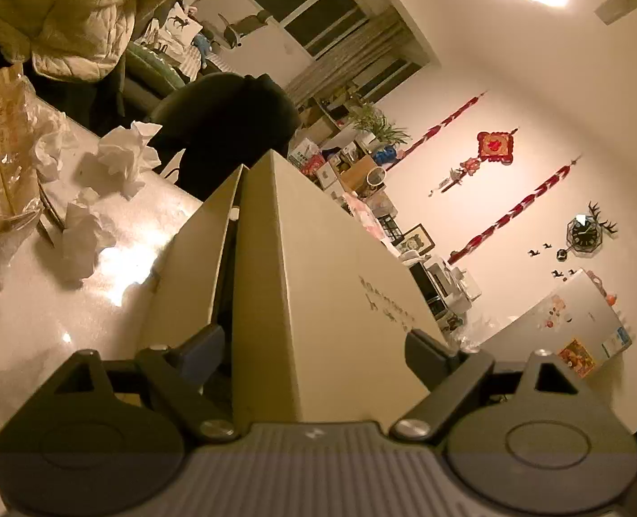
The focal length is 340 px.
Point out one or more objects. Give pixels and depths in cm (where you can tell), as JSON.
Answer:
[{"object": "marble table", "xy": [42, 298], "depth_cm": 17.8}, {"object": "cardboard box", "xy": [314, 280]}]

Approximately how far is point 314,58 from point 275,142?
421.6cm

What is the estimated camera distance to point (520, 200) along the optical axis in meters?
2.279

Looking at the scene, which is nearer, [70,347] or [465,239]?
[70,347]

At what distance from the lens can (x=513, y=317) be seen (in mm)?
1991

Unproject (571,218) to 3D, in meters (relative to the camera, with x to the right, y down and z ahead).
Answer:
(1.867, -0.286, 1.923)

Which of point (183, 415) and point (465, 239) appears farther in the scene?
point (465, 239)

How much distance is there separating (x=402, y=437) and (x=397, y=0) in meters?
4.223

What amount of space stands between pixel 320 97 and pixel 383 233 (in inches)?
112.23

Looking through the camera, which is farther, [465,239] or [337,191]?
[337,191]

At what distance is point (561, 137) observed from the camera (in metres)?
2.166

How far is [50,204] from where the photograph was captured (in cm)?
21.6

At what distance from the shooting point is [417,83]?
3.672m

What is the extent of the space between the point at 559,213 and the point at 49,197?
273.5 cm

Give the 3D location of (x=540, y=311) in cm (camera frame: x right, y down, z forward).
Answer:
(115.9, 28.3, 144.8)

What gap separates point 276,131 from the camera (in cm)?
88.5

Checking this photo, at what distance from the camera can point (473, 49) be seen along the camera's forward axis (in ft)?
9.609

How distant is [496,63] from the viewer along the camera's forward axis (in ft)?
8.982
